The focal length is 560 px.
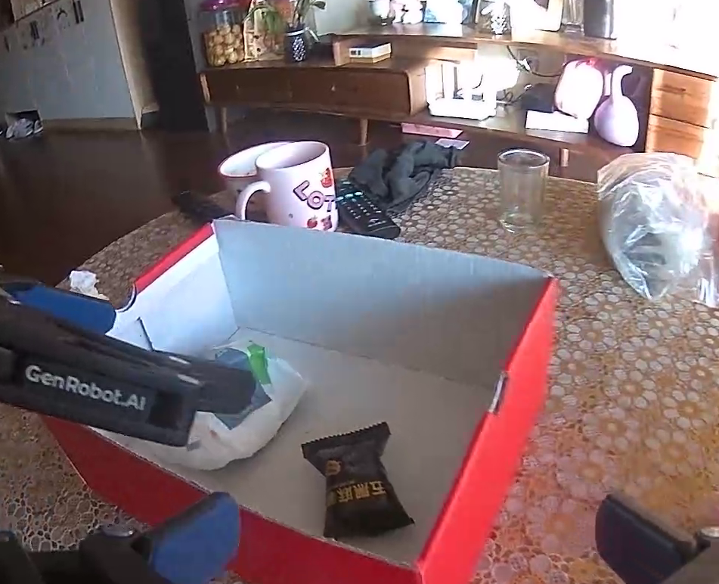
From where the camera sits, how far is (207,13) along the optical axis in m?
2.358

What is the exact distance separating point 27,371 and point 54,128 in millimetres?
4433

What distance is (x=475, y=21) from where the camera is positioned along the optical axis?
178.8cm

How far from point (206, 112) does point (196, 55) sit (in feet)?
0.972

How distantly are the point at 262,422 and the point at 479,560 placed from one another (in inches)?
6.76

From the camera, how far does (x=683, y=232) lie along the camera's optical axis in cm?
43.7

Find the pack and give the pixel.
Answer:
[259, 408]

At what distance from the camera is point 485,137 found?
188.9cm

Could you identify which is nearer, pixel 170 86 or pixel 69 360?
pixel 69 360

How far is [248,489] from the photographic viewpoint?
1.146 ft

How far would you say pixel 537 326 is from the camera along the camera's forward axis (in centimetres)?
30.7

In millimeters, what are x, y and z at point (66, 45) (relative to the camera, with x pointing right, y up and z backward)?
(-1910, 1642, -3074)

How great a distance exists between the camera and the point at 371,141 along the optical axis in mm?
2203

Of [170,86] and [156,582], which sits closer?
[156,582]

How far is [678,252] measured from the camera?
1.453 ft

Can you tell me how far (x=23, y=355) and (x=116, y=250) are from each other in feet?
1.994

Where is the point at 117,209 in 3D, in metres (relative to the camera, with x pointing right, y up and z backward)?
(-1.003, 0.362, -2.188)

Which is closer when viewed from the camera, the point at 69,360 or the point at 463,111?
the point at 69,360

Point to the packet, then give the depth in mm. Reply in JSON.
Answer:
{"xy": [357, 491], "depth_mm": 305}
